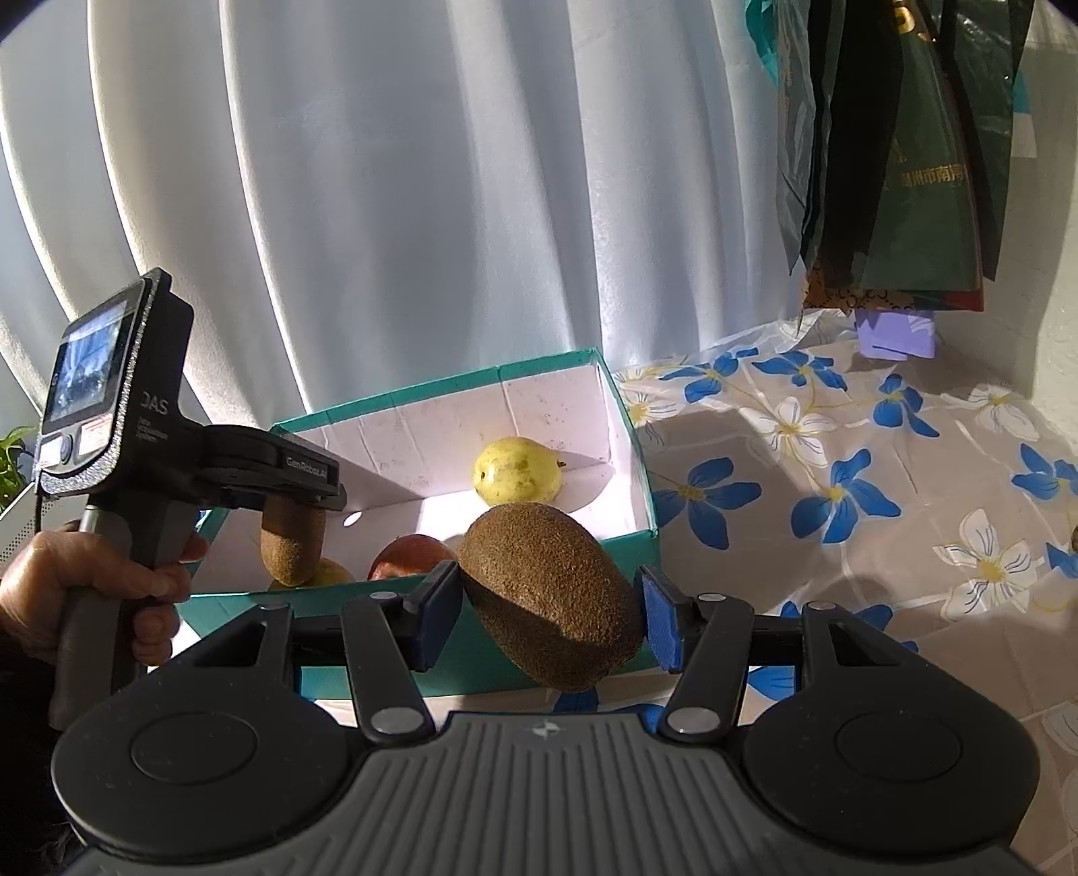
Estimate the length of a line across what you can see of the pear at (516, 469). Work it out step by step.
Actual span ≈ 6.9 cm
Edges: (471, 473), (560, 467)
Span in the image = √((560 - 471)² + (473 - 467)²) = 89 px
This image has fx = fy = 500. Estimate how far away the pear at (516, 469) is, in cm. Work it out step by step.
Depth = focal length × actual span / span in the image = 500 × 6.9 / 89 = 38.8 cm
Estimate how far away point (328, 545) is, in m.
0.417
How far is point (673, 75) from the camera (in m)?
0.379
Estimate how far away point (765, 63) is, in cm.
36.3
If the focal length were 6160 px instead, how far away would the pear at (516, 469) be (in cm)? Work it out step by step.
Depth = focal length × actual span / span in the image = 6160 × 6.9 / 89 = 477.6 cm
